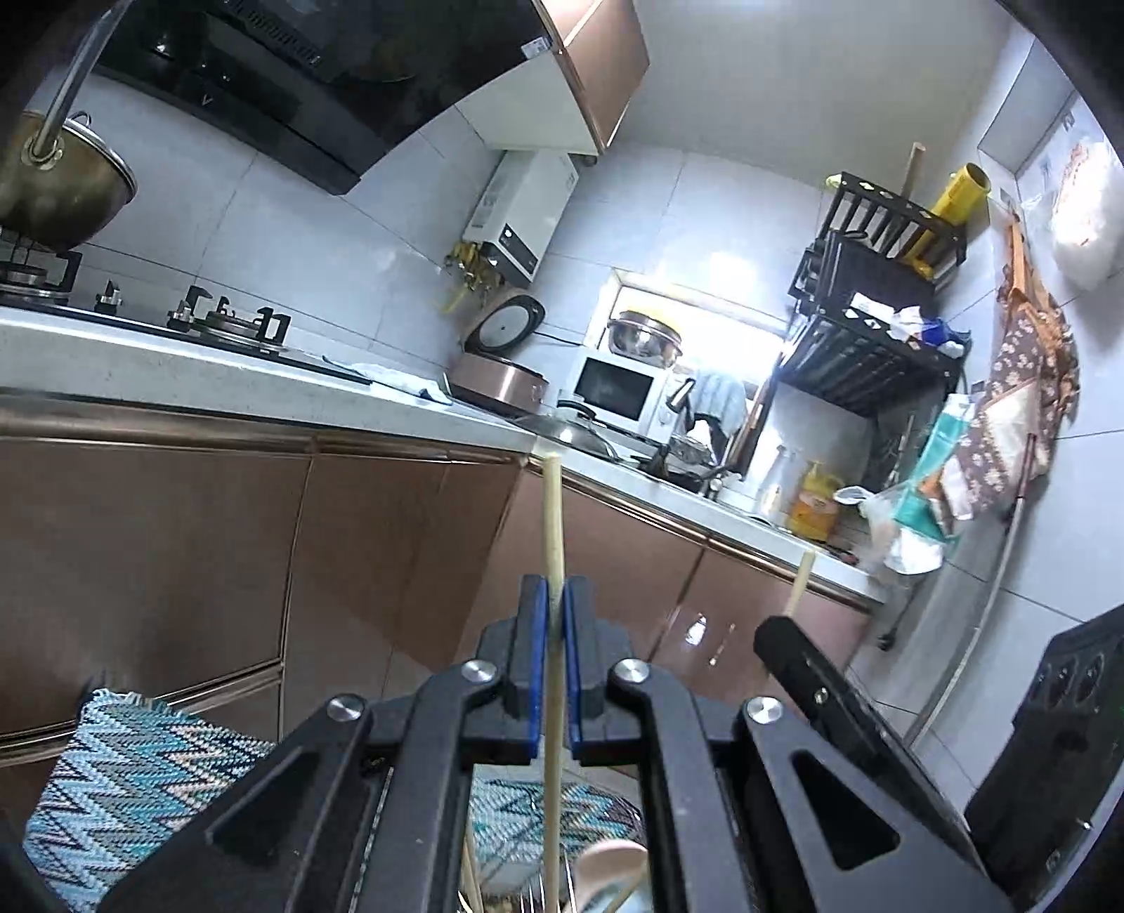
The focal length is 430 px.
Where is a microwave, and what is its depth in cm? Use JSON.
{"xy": [626, 391], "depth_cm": 145.3}
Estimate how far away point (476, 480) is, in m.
0.834
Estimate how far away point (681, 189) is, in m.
1.436
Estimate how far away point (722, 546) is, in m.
0.857
